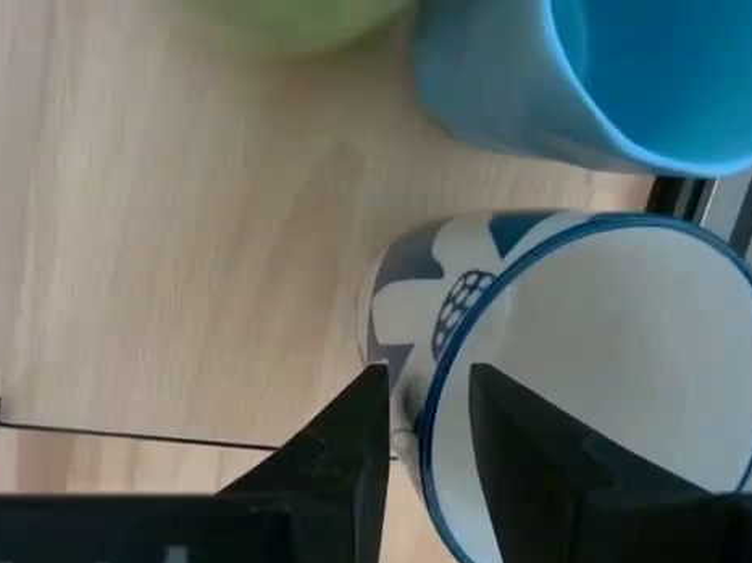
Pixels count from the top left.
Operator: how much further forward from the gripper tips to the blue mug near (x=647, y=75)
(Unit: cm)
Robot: 7.6 cm.
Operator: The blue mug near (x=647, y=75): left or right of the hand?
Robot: Right.
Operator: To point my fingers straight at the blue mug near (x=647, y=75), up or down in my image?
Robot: Up.
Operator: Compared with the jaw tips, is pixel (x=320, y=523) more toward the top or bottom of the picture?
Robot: Bottom.
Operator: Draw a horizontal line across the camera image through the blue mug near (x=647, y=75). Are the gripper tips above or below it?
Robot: Below.
